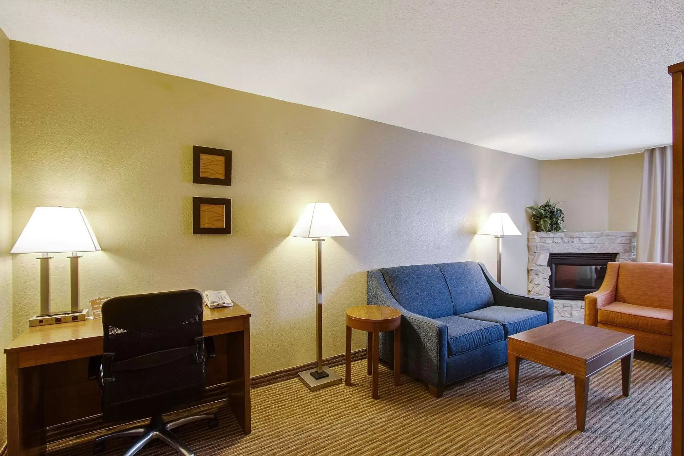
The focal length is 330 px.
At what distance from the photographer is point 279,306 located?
282cm

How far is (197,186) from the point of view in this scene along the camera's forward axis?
8.13 ft

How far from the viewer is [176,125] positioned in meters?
2.40

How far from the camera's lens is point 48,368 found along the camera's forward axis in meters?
2.03

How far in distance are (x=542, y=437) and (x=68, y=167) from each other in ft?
11.1

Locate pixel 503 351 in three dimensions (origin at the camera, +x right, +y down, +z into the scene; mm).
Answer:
(1422, 1084, 2930)

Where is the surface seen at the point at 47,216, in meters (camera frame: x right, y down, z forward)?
(-1.59, -0.06, 1.80)

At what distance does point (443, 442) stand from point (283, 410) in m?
1.09

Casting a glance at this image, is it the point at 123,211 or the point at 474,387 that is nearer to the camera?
the point at 123,211

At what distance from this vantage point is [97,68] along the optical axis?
2.16 metres

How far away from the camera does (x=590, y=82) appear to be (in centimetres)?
249

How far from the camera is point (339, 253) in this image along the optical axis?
312 cm

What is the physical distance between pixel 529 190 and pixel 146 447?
17.5ft

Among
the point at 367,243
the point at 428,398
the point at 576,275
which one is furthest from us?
the point at 576,275

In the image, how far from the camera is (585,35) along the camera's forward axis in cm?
188

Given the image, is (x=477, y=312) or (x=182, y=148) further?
(x=477, y=312)

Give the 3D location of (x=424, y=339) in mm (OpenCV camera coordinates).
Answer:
(638, 863, 2592)

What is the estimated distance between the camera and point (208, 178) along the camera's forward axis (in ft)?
8.17

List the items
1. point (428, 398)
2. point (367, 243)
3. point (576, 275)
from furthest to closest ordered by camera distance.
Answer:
point (576, 275)
point (367, 243)
point (428, 398)

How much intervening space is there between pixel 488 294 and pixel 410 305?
1179mm

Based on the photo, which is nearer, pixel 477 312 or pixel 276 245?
pixel 276 245

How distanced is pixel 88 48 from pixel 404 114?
2424 millimetres

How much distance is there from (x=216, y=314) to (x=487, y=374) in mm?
2364
